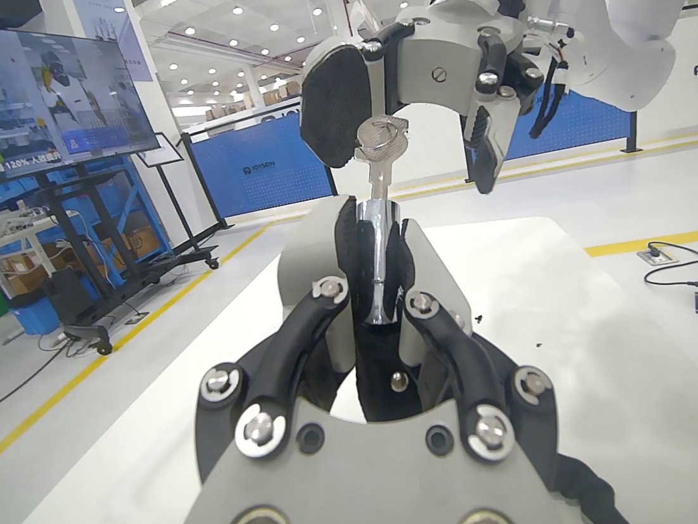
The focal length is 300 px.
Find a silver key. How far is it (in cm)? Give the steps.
Pixel: (382, 135)
Endpoints: (354, 154), (396, 158)
Size in pixels = √((396 - 354)² + (158 - 154)²) = 42 px
Real size ≈ 2.1 cm
Distance from the camera = focal length × real size / size in pixels = 300 × 2.1 / 42 = 15.0 cm
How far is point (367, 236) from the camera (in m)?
0.120
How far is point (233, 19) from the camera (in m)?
4.846
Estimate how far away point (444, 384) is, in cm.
7.7
